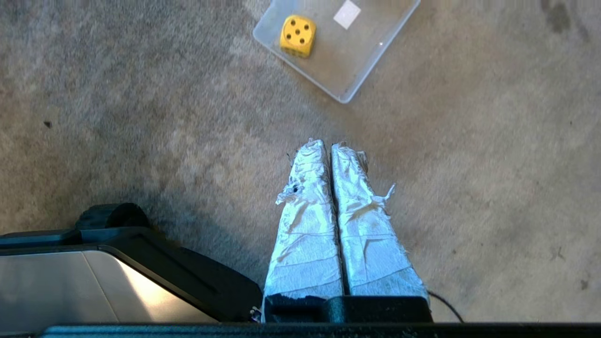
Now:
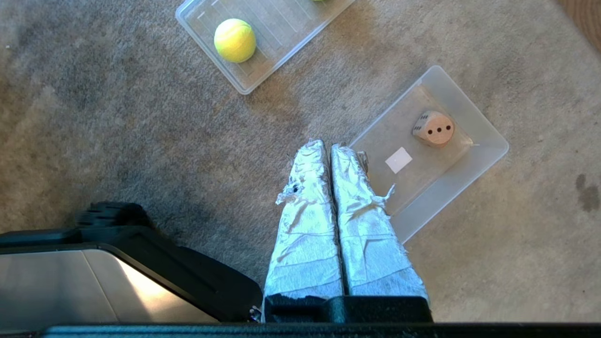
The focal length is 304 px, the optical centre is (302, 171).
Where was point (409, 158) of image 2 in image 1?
[358, 10]
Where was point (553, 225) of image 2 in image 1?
[524, 55]
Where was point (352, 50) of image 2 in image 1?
out of view
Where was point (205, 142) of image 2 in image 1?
[147, 34]
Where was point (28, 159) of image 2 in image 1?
out of view
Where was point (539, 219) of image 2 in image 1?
[509, 52]
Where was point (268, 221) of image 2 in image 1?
[226, 106]
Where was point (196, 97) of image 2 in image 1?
out of view
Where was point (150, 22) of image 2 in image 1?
out of view
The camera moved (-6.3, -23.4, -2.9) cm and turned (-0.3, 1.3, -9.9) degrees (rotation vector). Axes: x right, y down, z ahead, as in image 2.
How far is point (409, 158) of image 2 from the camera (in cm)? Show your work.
In image 1: (358, 10)
Lens distortion: small
Without the rotation = (358, 10) rotated by (0.3, -1.3, 9.9) degrees = (378, 20)
Shift in y = 20 - 158 = -138 px
Pixels from centre = 20 - 171 = -151 px
Depth = (focal length · move down - pixels from centre · move ahead) / shift = (304 · (-23.4) - (-151) · (-2.9)) / (-138) = (-7113.6 - 437.9) / (-138) = -7551.5 / (-138) = 54.7 cm
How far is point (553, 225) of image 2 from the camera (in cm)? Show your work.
In image 1: (524, 55)
Lens distortion: small
Without the rotation = (524, 55) rotated by (0.3, -1.3, 9.9) degrees = (530, 94)
Shift in y = 94 - 225 = -131 px
Pixels from centre = 94 - 171 = -77 px
Depth = (focal length · move down - pixels from centre · move ahead) / shift = (304 · (-23.4) - (-77) · (-2.9)) / (-131) = (-7113.6 - 223.3) / (-131) = -7336.9 / (-131) = 56.0 cm
